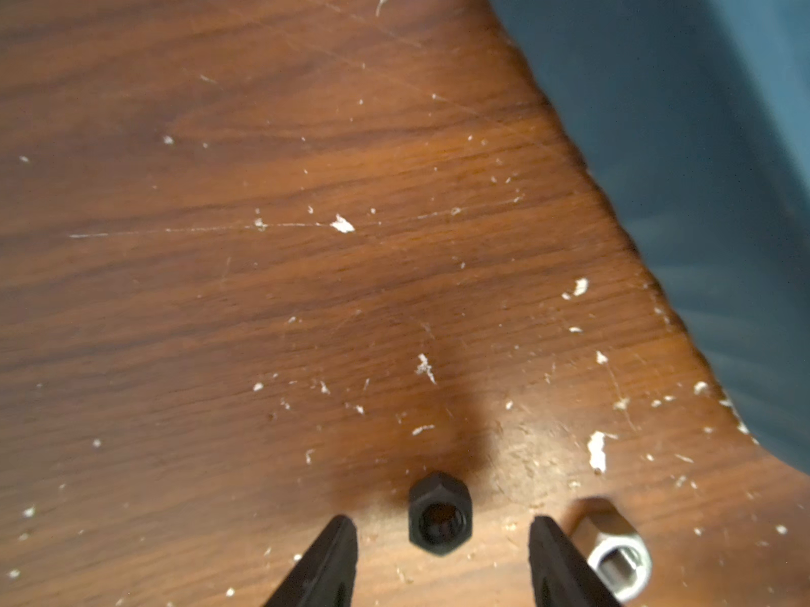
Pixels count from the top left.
Prompt: In the wrist camera, up or down from the end effector centerline, how far is the silver nut at 616,562 in meters?
Response: 0.034 m down

Prompt: can u tell if the silver nut at 616,562 is left or right of gripper
Response: right

Prompt: Along the gripper's pointing direction, how far is the fingertip plane from the silver nut at 616,562 in meters?
Response: 0.010 m

Prompt: to get to the black nut at 439,530, which way does the gripper go and how far on each axis
[meters]
Response: 0.000 m to the right / 0.016 m down / 0.009 m forward

